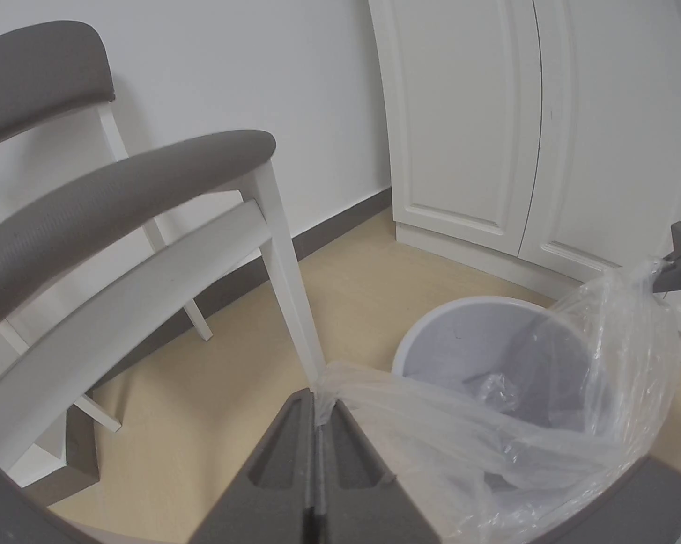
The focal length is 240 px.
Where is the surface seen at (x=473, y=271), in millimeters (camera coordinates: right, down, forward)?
(394, -1, 679)

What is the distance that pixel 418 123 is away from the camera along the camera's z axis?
0.57 m

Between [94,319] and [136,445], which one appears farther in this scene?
[136,445]

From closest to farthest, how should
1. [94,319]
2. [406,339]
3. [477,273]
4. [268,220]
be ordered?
1. [94,319]
2. [268,220]
3. [406,339]
4. [477,273]

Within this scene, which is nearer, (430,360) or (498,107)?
(430,360)

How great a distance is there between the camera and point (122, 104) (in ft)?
1.05

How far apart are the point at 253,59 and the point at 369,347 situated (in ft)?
2.55

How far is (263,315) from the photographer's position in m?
0.63

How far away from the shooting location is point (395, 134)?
2.076 ft

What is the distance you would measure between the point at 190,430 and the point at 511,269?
0.86 m

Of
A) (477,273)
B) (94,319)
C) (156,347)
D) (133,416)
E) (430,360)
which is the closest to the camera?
(94,319)

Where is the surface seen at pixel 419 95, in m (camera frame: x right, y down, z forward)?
(0.210, -0.441, 0.519)

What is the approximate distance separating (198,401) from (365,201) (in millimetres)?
902

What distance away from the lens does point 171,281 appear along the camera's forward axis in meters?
0.14

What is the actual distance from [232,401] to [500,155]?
79.0 centimetres

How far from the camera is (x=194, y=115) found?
445 mm

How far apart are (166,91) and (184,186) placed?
536 millimetres

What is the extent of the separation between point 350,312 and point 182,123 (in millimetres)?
616

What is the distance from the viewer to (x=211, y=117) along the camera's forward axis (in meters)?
0.48

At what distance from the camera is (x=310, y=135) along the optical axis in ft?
2.30

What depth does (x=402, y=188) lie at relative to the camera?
2.358 ft

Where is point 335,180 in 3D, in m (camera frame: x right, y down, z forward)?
(-0.014, -0.328, 0.840)
